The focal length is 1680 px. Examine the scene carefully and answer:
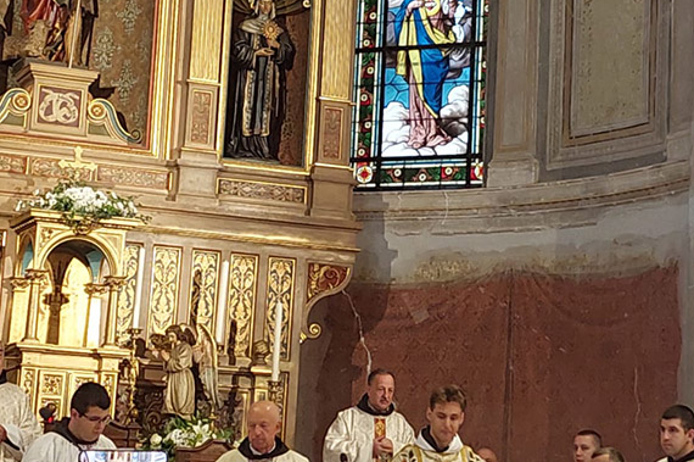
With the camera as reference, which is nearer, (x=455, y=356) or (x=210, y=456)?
(x=210, y=456)

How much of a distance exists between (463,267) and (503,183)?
0.79 metres

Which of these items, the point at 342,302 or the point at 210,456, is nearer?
the point at 210,456

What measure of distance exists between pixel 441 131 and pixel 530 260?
1.74 meters

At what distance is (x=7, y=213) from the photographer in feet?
41.6

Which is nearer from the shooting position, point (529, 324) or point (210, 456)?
point (210, 456)

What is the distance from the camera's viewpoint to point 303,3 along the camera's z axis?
14136 millimetres

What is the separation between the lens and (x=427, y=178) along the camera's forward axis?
14.8 meters

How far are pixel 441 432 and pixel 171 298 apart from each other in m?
4.28

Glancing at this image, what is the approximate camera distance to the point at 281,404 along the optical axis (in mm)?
12942

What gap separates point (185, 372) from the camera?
12.4m

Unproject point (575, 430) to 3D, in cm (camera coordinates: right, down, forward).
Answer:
(181, 158, 1325)

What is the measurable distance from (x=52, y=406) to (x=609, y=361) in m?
4.30

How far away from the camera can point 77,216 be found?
1224 centimetres

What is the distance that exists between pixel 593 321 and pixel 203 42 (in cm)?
385

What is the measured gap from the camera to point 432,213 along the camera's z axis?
14.3m

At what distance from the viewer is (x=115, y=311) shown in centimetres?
1263

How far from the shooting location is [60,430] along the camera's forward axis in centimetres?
976

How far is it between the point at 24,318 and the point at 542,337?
13.6ft

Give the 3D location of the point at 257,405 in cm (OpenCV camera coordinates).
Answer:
(-50, 97, 941)

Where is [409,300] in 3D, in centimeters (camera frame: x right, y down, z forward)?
(53, 59, 1423)
